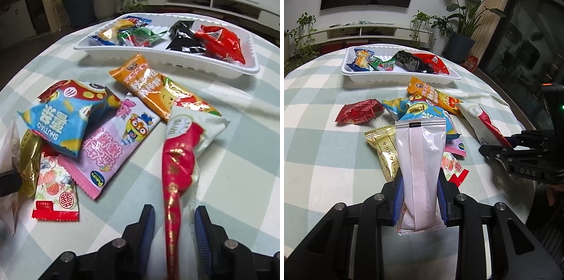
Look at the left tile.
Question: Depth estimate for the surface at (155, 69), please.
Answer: roughly 223 millimeters

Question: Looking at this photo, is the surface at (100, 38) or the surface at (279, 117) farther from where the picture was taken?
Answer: the surface at (100, 38)

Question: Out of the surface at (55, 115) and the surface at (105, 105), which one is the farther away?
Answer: the surface at (105, 105)

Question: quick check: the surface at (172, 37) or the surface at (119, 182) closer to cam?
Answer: the surface at (119, 182)

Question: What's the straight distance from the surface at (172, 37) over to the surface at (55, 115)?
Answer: roughly 272 millimeters

